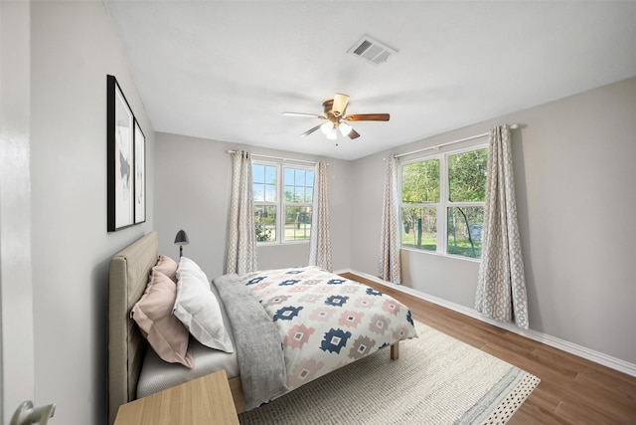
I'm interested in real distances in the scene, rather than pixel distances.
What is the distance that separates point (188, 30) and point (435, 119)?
261cm

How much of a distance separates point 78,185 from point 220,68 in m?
1.37

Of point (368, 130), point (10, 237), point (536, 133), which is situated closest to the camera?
point (10, 237)

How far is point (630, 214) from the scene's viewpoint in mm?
1938

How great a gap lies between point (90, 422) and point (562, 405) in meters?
2.80

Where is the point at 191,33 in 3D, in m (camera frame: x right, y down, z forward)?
(-0.80, -1.13, 1.47)

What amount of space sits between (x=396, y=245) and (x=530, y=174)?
1939mm

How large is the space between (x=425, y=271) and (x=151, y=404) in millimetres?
3447

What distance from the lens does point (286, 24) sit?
1.41m

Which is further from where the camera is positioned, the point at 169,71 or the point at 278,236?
the point at 278,236

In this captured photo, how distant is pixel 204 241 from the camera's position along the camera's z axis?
3.55 m

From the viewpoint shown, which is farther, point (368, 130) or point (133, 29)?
point (368, 130)

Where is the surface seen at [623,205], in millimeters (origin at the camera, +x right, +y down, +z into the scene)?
(2567, -58, 1969)

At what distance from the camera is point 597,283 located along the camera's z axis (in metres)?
2.10

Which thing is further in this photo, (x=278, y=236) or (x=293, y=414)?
(x=278, y=236)

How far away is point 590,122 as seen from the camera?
2.13 m

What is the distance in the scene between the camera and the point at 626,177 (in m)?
1.95

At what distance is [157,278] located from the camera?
1629mm

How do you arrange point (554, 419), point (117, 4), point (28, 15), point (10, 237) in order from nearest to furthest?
point (10, 237) < point (28, 15) < point (117, 4) < point (554, 419)

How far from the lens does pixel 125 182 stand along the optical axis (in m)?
1.52

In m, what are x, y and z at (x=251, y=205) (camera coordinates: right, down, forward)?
(-1.06, -0.11, 3.78)

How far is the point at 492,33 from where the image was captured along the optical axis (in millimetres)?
1466

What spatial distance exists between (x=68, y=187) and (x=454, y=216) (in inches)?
146
